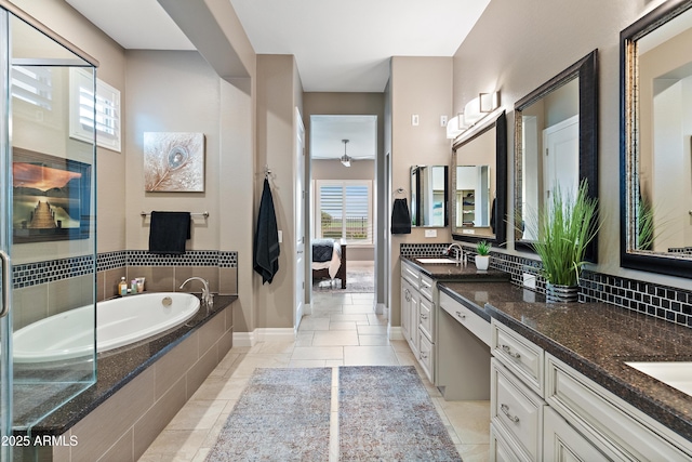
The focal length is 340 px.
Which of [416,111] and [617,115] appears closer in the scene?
[617,115]

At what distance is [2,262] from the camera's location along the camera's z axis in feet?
3.87

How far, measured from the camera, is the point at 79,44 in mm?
2850

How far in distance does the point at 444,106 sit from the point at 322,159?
577cm

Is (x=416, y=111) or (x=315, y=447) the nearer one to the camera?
(x=315, y=447)

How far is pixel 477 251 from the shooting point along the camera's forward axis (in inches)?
114

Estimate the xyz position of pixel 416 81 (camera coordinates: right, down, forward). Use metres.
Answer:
(0.74, -1.55, 3.51)

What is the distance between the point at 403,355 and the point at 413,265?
2.87 feet

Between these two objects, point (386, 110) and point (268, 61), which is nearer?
point (268, 61)

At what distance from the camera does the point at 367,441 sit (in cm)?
190

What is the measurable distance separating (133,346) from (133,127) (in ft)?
7.83

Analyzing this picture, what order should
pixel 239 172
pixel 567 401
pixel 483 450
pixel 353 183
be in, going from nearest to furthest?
pixel 567 401 → pixel 483 450 → pixel 239 172 → pixel 353 183

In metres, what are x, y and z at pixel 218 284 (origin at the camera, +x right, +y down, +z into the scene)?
(-1.27, 0.53, 3.39)

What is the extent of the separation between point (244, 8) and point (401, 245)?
8.31 ft

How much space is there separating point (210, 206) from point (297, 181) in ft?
3.19

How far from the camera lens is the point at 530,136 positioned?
219cm

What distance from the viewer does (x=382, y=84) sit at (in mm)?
4242

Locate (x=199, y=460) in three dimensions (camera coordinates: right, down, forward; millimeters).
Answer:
(-763, 1194, 1760)

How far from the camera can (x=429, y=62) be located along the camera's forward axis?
352cm

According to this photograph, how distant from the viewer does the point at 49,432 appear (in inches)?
50.2

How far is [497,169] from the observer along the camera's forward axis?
8.51ft

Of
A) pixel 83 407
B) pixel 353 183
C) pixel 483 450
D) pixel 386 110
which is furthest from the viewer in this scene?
pixel 353 183

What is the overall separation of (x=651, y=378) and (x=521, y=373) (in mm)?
498
